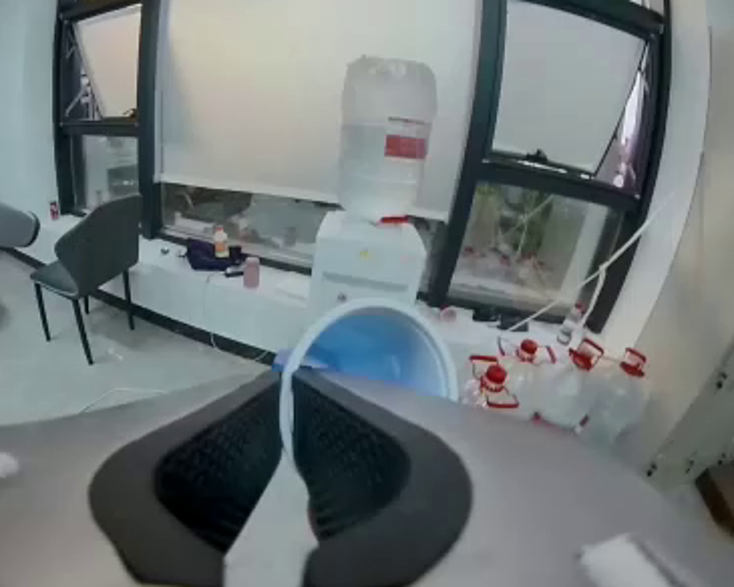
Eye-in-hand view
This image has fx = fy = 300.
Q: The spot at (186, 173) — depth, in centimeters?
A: 136.4 cm.
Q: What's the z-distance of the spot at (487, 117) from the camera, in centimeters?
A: 111.6 cm.
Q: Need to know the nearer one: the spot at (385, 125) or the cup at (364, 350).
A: The cup at (364, 350).
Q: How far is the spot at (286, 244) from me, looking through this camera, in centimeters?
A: 156.8 cm.
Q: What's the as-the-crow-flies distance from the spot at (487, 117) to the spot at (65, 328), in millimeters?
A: 2302 mm.
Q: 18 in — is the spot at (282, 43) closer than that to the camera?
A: No.
